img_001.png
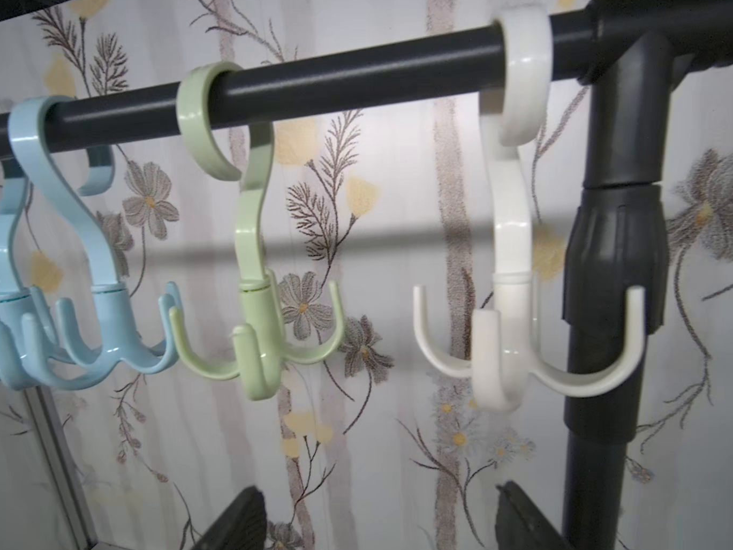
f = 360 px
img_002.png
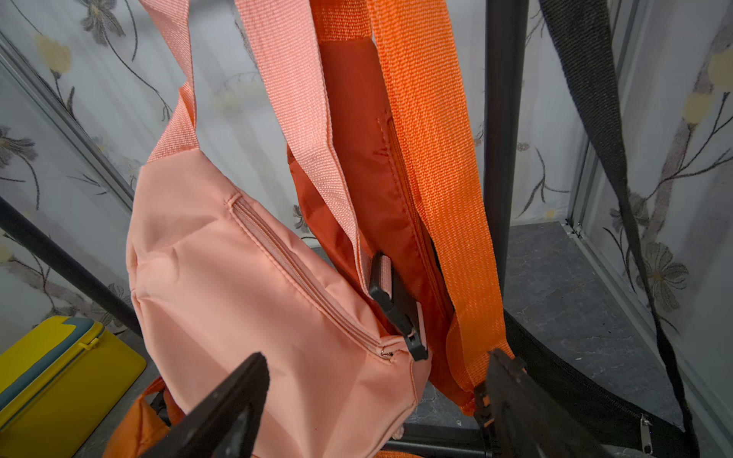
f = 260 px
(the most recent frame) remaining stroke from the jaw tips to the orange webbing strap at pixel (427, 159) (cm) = 5.8
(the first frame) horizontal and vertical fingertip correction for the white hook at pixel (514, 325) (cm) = 5.3 right, 1.9 up
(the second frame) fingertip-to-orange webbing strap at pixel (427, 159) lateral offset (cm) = 2.5 right
